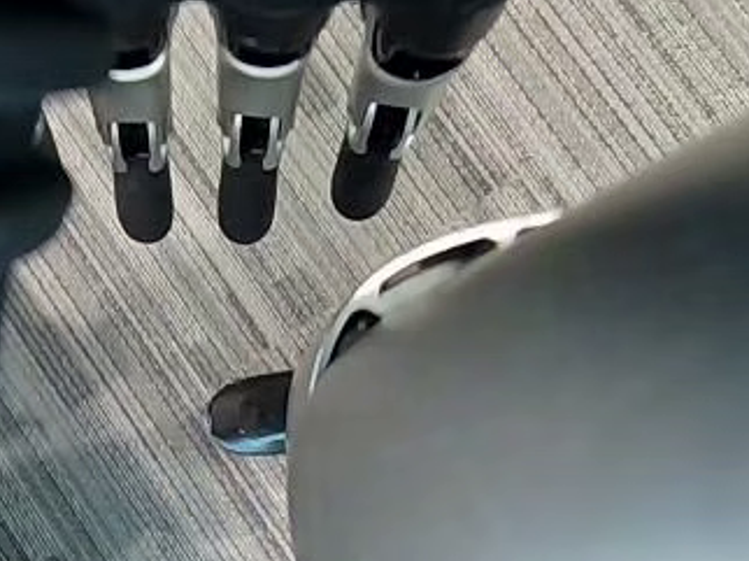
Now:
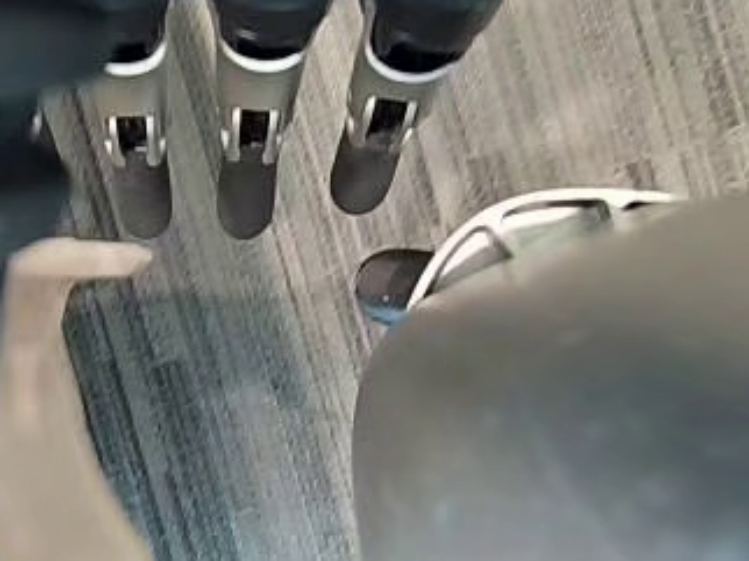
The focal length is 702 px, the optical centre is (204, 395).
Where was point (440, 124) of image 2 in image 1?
[238, 256]
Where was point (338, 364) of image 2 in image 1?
[219, 507]
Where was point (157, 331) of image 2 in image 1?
[24, 532]
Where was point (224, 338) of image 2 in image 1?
[96, 517]
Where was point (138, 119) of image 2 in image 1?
on the gripper
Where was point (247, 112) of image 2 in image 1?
on the gripper
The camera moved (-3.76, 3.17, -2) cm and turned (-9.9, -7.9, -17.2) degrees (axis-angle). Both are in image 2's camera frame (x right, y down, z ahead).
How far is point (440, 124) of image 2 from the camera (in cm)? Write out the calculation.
Match in image 1: (238, 256)
Lens distortion: small
Without the rotation = (238, 256) rotated by (9.9, 7.9, 17.2) degrees = (401, 154)
Shift in x = 401 - 440 = -39 px
Pixels from centre = 401 - 204 = 197 px
Depth = (focal length * move right - pixels from centre * move ahead) / shift = (702 * (-3.76) - 197 * (-2)) / (-39) = (-2639.52 - (-394)) / (-39) = -2245.52 / (-39) = 57.6 cm
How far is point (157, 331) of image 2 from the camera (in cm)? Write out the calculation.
Match in image 1: (24, 532)
Lens distortion: small
Without the rotation = (24, 532) rotated by (9.9, 7.9, 17.2) degrees = (111, 366)
Shift in x = 111 - 157 = -46 px
Pixels from centre = 111 - 204 = -93 px
Depth = (focal length * move right - pixels from centre * move ahead) / shift = (702 * (-3.76) - (-93) * (-2)) / (-46) = (-2639.52 - 186) / (-46) = -2825.52 / (-46) = 61.4 cm
